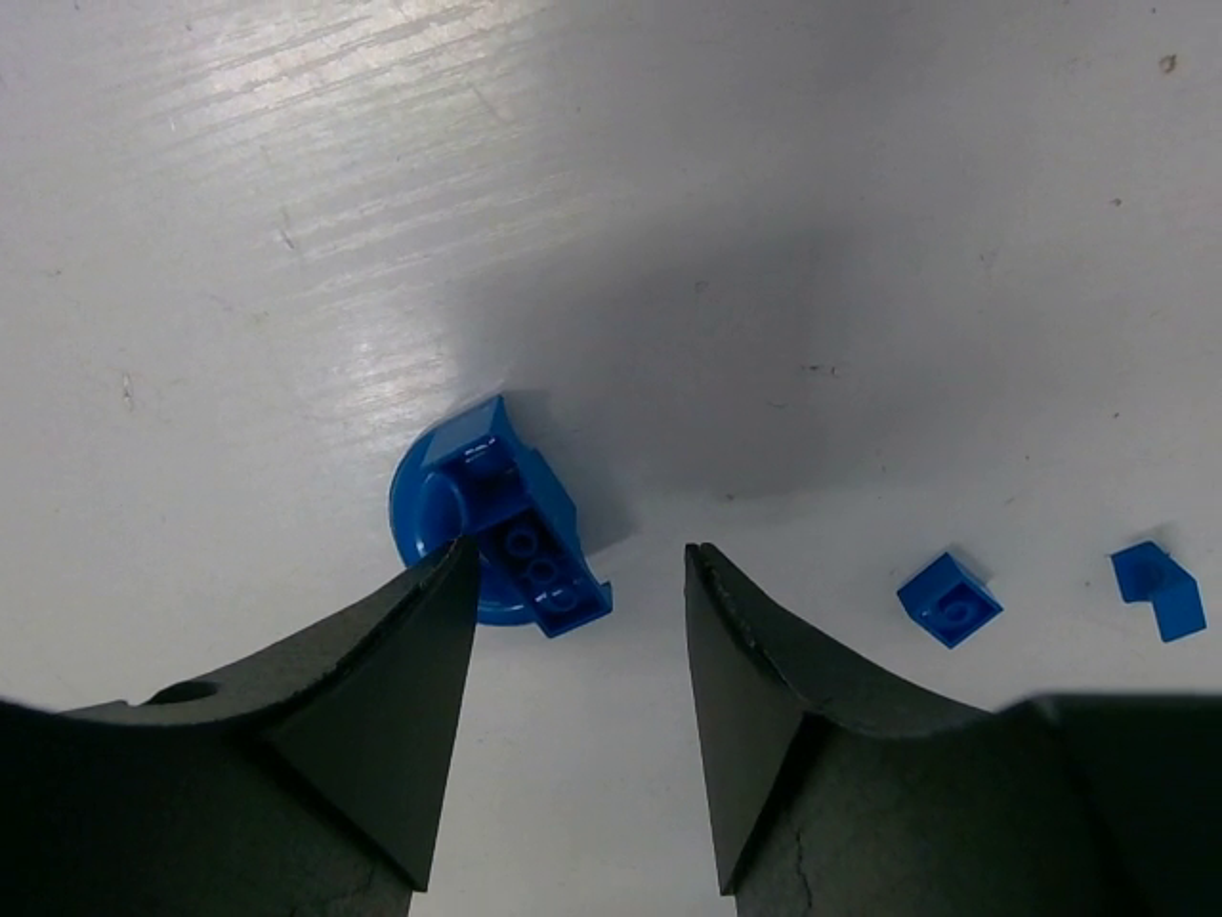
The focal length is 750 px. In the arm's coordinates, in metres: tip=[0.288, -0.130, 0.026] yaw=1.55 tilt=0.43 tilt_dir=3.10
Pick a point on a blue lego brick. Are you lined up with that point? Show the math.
Blue lego brick: pixel (518, 541)
Going straight down, the gripper lands at: (579, 540)
Gap right in the image ≈ -0.012 m
Gap up in the image ≈ 0.000 m
Image right, in the arm's axes = (cos(yaw), sin(yaw)) = (cos(1.55), sin(1.55)) = (0.021, 1.000)
Image up, in the arm's axes = (-sin(yaw), cos(yaw)) = (-1.000, 0.021)
Move = gap right × image right + gap up × image up = -0.012 × (0.021, 1.000) + 0.000 × (-1.000, 0.021) = (0.000, -0.012) m
New position = tip + move = (0.288, -0.130) + (0.000, -0.012) = (0.288, -0.142) m
Length of the move = √(0.000² + (-0.012)²) = 0.012 m
Lined up (within 0.02 m)? 0.012 < 0.02, so yes
